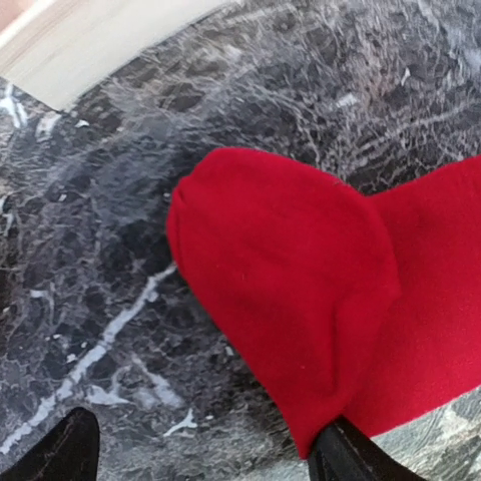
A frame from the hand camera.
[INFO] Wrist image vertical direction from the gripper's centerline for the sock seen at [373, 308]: up
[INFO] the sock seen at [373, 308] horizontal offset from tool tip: right 6 cm
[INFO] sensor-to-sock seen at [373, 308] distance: 10 cm
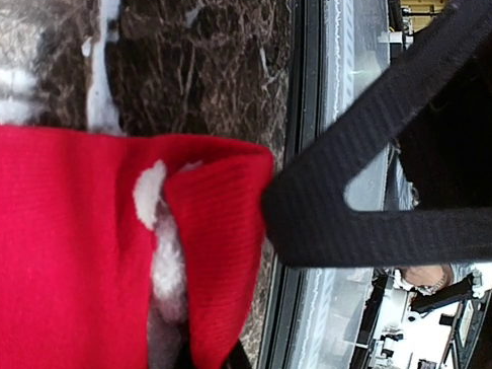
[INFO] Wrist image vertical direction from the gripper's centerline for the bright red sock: up
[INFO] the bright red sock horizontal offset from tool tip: left 3 cm
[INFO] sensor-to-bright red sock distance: 5 cm
